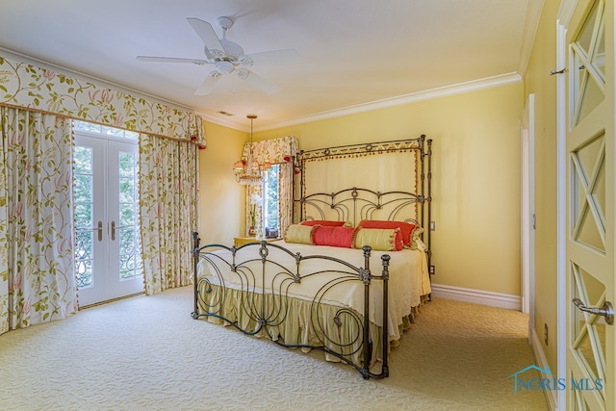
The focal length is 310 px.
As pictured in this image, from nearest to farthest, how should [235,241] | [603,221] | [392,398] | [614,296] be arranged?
[614,296] → [603,221] → [392,398] → [235,241]

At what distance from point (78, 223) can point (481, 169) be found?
4.98m

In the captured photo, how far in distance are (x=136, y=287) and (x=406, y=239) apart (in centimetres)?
372

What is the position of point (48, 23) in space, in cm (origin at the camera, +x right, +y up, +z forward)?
(-217, 152, 261)

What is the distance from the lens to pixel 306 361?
8.24 ft

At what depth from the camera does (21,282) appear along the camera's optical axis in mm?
3219

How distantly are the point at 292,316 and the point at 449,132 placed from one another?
3.08 meters

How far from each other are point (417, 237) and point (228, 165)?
139 inches

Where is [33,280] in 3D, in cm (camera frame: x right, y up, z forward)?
(-290, -79, 329)

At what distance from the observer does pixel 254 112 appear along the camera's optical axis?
5.09 m

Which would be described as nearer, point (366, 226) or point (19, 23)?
point (19, 23)

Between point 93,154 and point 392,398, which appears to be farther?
point 93,154

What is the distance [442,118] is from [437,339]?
2.75m

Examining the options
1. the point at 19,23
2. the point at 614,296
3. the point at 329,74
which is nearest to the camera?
the point at 614,296

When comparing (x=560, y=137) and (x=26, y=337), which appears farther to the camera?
(x=26, y=337)

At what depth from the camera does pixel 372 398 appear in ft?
6.66

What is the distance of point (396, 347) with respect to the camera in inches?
107

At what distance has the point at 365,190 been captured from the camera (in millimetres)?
4668

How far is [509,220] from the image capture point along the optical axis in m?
3.70

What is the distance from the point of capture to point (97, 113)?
373cm

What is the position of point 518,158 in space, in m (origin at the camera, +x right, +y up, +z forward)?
(2.46, 0.55, 3.65)

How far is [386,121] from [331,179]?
3.95ft

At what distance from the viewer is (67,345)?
2809 mm
